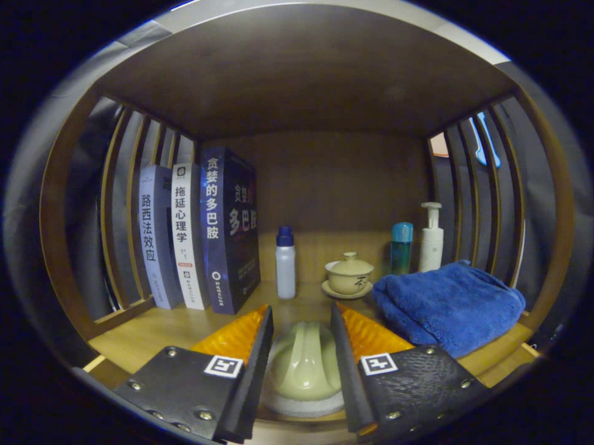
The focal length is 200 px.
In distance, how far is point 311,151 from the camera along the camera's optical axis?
40.5 cm

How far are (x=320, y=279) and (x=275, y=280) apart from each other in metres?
0.10

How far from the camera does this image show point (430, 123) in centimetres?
29.7

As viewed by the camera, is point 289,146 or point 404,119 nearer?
point 404,119

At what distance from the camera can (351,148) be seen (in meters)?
0.40

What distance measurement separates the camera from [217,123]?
33.2 cm

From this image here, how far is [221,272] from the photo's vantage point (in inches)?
10.10

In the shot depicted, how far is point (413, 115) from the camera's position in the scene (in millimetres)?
281

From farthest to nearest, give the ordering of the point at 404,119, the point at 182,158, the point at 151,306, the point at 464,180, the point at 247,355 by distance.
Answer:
the point at 182,158 → the point at 404,119 → the point at 464,180 → the point at 151,306 → the point at 247,355

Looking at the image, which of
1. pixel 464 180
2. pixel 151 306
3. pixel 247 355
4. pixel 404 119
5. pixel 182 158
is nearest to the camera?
pixel 247 355

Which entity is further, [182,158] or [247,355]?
[182,158]

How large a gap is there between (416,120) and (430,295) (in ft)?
1.18

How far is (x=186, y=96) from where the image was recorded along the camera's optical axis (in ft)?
0.71

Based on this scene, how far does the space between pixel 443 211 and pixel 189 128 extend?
1.848ft

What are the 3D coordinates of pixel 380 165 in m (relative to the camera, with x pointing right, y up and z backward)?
(0.181, 0.144, -0.401)

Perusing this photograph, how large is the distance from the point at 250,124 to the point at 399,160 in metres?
0.33

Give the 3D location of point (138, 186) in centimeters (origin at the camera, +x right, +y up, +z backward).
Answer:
(-24.1, 6.5, -23.5)

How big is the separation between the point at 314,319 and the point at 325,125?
1.323ft

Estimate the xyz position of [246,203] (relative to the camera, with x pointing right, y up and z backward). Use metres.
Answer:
(-0.089, 0.039, -0.349)

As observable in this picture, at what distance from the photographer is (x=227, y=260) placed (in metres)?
0.26

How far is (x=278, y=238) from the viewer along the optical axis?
1.083 ft

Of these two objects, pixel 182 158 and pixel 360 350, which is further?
pixel 182 158

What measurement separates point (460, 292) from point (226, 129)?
51.7cm
